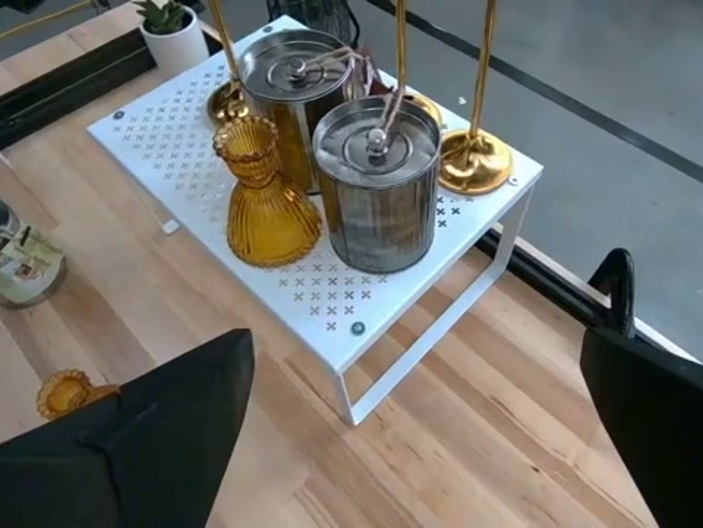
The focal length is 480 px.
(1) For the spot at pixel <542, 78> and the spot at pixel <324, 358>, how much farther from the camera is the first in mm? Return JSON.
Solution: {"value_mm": 1621}
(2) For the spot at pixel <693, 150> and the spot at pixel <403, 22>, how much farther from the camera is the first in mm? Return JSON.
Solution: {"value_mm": 1328}
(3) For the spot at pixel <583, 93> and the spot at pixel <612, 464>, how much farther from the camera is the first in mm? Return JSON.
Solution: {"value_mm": 1465}
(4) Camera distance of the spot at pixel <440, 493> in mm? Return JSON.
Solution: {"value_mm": 390}
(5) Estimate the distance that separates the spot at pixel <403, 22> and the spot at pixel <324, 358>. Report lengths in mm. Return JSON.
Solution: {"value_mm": 232}
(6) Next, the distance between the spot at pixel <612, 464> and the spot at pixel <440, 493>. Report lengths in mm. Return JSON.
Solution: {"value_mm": 150}
